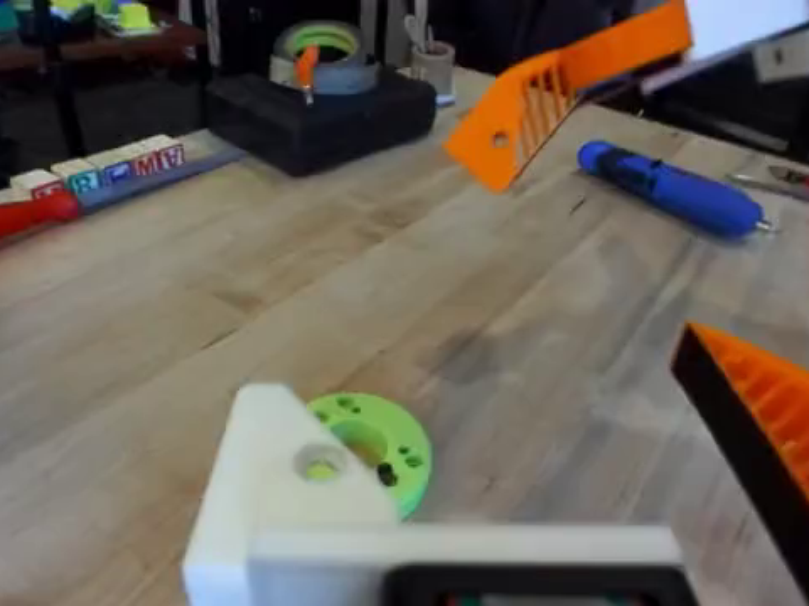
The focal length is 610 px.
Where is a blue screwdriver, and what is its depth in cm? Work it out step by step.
Position in the image: (671, 186)
Endpoints: (664, 212), (680, 168)
Size in pixels = √((680 - 664)² + (212 - 168)²) = 47 px
Actual size ≈ 4.7 cm
Depth = focal length · actual size / size in pixels = 610 · 4.7 / 47 = 61.0 cm
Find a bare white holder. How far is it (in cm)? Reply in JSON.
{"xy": [283, 489], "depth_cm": 10.6}
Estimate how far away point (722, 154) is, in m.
0.817
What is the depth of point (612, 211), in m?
0.650
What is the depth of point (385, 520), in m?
0.100
